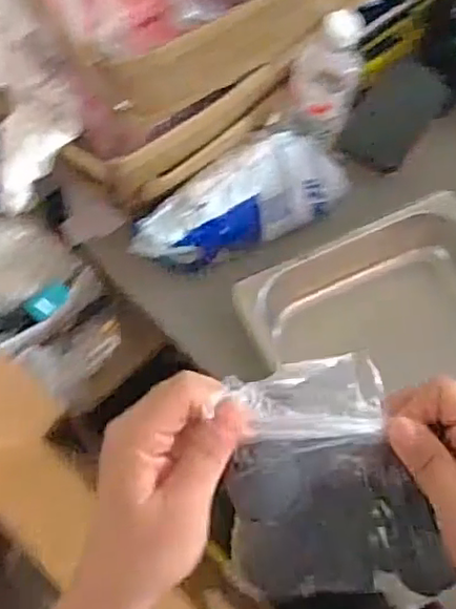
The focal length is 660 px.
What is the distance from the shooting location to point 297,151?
0.721 m

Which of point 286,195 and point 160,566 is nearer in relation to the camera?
point 160,566

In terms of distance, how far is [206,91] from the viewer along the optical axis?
0.617 m

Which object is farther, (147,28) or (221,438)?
(147,28)

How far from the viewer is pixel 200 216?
26.10 inches

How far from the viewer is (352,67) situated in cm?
67.7

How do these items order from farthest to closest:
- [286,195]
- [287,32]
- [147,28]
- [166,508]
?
[286,195] → [287,32] → [147,28] → [166,508]

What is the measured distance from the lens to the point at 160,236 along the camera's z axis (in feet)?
2.117

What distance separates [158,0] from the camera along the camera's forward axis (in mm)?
539

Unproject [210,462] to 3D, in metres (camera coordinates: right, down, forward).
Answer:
(-0.008, 0.076, 0.336)

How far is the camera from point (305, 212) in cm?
74.7

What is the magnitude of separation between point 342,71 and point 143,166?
0.237 m

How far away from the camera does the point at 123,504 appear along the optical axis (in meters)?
0.320

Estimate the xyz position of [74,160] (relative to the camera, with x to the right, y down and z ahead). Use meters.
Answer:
(-0.148, -0.140, 0.624)

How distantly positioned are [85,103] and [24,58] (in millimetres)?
75

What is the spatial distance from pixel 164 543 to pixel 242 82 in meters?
0.459

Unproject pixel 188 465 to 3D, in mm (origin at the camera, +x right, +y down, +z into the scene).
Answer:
(-19, 77, 332)

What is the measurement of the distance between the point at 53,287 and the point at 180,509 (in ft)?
1.489

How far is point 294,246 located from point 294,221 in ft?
0.151

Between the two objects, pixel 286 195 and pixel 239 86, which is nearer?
pixel 239 86

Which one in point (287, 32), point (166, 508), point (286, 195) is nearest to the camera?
point (166, 508)

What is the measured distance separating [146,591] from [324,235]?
51.9cm

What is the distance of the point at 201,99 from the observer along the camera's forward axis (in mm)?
619
